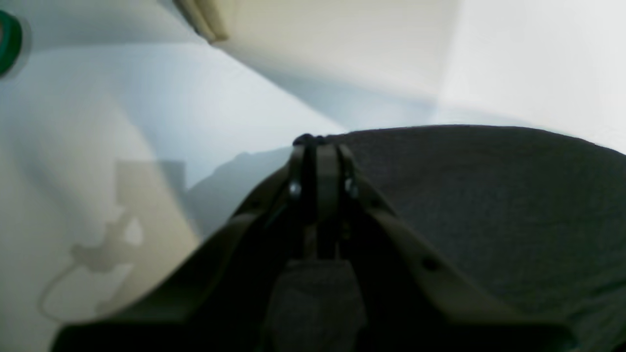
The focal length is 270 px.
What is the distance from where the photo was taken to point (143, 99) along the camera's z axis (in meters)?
0.21

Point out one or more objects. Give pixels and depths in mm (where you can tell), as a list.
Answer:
- t-shirt (489, 205)
- pale table (147, 107): 213 mm

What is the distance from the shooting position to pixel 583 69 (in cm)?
21.9

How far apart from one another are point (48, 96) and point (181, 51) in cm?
11.6

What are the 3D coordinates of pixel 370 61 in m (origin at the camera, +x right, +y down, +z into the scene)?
(0.042, -0.094, 0.212)

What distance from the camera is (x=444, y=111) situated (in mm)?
217

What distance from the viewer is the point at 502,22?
0.705ft

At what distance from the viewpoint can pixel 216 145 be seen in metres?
0.22

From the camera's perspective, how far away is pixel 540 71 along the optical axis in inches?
8.57

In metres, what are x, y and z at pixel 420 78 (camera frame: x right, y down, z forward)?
(0.083, -0.081, 0.215)

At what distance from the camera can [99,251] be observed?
0.22 metres

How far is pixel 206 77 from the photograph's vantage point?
21.1 cm

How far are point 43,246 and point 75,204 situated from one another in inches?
1.82

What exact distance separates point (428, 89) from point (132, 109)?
0.24 m

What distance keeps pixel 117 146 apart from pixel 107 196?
0.04 meters
